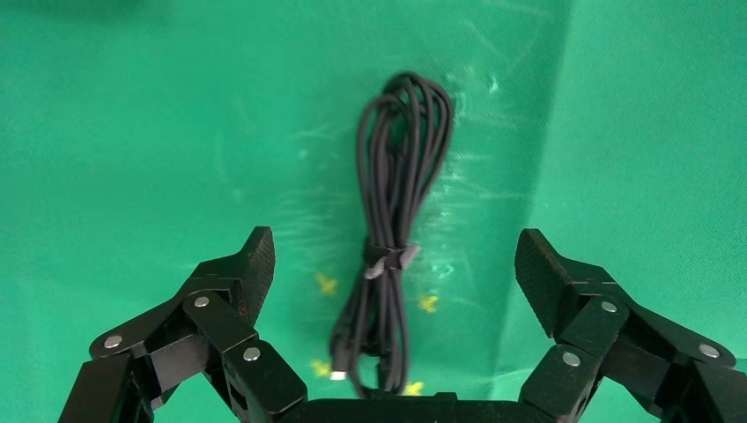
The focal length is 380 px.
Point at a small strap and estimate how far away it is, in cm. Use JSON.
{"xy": [382, 257], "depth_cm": 20.9}
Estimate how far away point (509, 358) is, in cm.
23.5
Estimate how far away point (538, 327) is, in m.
0.228
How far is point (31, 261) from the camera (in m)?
0.257
